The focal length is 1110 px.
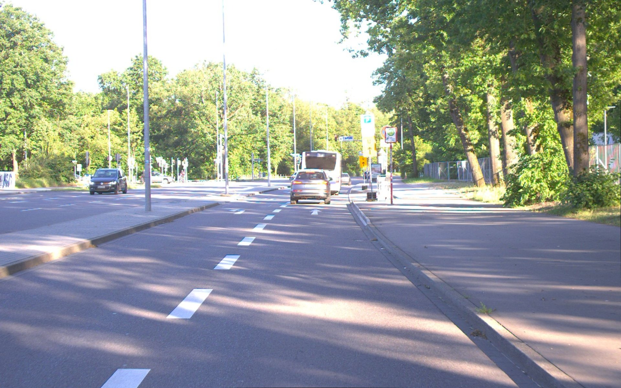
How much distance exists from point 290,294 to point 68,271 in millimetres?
4224

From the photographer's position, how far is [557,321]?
404 inches

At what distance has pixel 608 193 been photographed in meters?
28.9

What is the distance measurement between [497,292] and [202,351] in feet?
15.2

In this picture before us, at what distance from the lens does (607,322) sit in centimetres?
1010

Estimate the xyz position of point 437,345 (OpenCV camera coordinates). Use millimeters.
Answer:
(1142, 1369, 9845)

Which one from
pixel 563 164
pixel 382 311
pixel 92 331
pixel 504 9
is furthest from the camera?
pixel 563 164

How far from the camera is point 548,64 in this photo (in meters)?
31.4

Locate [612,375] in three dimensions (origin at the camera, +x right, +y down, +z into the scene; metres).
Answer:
(2.11, 1.28, 7.69)

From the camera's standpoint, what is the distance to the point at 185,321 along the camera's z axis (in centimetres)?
1121

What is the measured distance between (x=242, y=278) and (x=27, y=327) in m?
5.32

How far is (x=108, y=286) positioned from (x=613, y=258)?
24.0 feet

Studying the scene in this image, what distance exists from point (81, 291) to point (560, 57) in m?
21.3

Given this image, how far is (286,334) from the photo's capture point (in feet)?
34.2

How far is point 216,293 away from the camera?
13.8 metres

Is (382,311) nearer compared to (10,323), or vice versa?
(10,323)

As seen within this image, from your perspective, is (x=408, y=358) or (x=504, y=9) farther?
(x=504, y=9)

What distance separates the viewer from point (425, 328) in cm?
1089

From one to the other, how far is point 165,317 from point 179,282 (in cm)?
354

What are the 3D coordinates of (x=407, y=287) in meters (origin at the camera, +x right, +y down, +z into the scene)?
(1.31, 1.28, 14.68)

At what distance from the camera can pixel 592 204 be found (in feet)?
95.3

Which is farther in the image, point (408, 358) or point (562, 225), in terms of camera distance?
point (562, 225)

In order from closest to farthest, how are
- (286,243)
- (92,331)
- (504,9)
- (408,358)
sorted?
(408,358) → (92,331) → (286,243) → (504,9)
